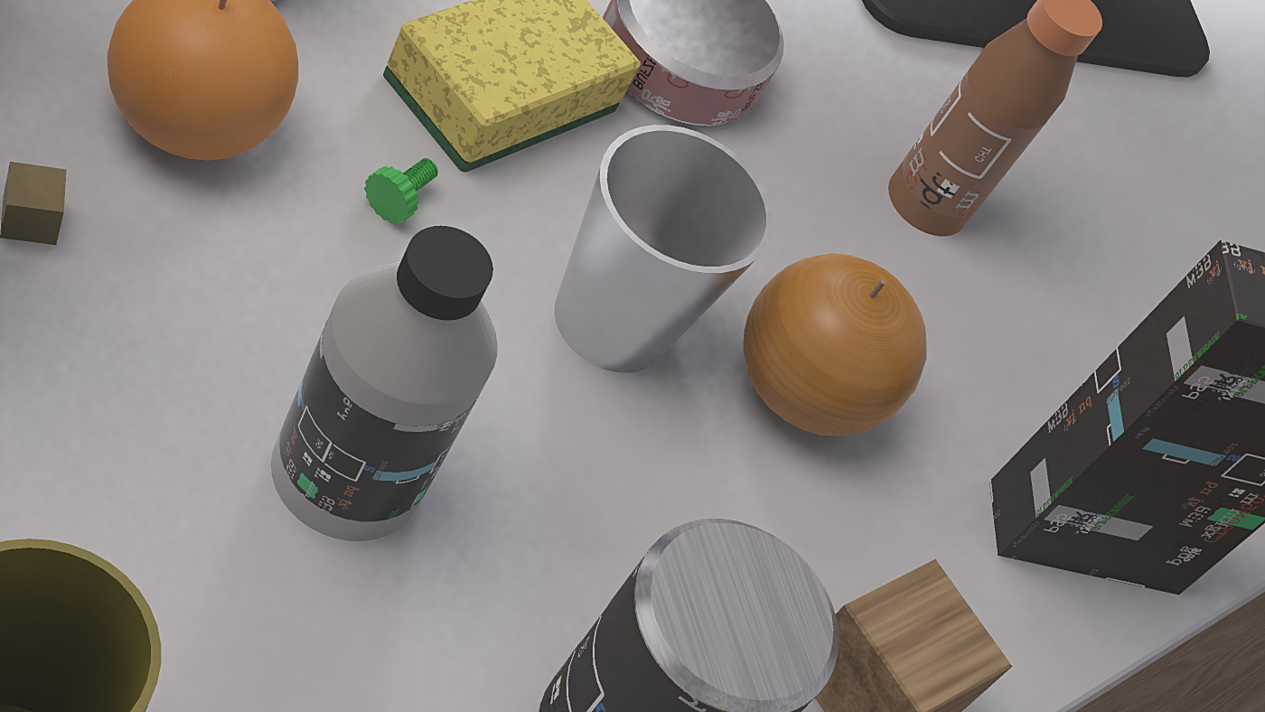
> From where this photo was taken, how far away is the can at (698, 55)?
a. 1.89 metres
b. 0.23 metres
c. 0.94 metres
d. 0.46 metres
c
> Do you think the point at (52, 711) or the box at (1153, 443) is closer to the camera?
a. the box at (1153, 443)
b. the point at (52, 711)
b
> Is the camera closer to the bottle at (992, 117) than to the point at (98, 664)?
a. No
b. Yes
a
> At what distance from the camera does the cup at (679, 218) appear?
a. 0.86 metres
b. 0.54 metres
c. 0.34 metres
a
